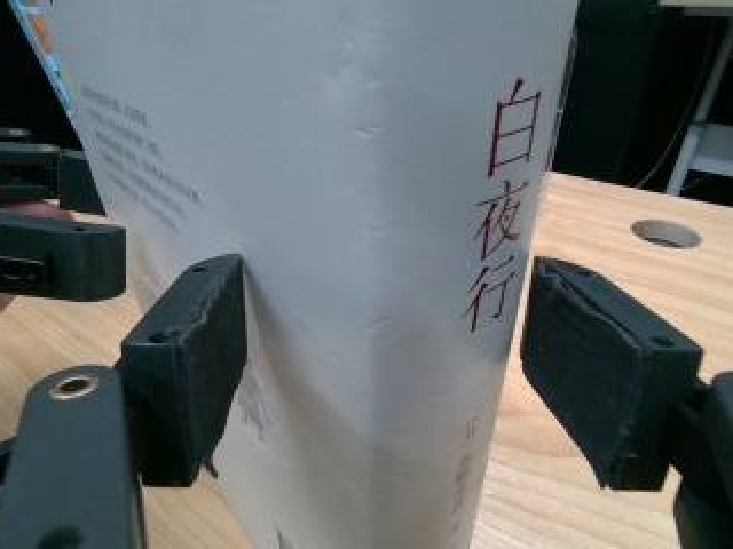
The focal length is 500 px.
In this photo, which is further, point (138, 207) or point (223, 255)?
point (138, 207)

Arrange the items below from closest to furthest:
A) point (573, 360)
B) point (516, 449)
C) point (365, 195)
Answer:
point (365, 195)
point (573, 360)
point (516, 449)

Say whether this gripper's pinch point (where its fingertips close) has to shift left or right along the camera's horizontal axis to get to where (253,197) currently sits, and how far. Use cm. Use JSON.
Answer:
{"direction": "left", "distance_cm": 2.2}

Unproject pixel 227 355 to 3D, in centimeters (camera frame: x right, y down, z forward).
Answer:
(-2.3, 1.3, 8.1)

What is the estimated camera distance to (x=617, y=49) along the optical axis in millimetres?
1480

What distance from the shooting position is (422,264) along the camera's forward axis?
2.60 inches

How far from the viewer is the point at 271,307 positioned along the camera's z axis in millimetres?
90

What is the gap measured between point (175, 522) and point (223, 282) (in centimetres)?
16.8

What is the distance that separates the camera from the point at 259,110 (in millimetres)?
69

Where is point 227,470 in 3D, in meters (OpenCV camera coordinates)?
(-0.053, 0.074, 0.186)

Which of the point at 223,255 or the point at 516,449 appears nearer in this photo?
the point at 223,255

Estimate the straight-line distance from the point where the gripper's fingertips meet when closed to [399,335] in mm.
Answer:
42

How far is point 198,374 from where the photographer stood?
0.07 metres

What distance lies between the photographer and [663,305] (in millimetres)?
326

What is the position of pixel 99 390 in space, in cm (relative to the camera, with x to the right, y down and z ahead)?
(-3.3, 1.4, 5.9)

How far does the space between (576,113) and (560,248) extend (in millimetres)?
1521

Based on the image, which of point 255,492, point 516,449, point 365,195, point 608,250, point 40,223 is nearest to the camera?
point 365,195

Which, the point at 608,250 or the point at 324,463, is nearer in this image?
the point at 324,463

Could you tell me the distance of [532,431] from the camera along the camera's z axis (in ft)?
0.79

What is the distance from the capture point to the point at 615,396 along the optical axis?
74 millimetres

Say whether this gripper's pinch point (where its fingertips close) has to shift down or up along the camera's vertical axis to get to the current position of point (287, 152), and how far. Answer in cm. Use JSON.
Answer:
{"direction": "up", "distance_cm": 2.3}

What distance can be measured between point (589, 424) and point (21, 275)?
0.15m

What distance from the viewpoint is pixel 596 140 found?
5.342ft

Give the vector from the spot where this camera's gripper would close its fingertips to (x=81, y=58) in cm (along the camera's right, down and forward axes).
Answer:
(-8.5, -6.8, 2.5)

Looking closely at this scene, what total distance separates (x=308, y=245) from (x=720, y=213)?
49.0cm

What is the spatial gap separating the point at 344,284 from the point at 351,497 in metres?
0.05
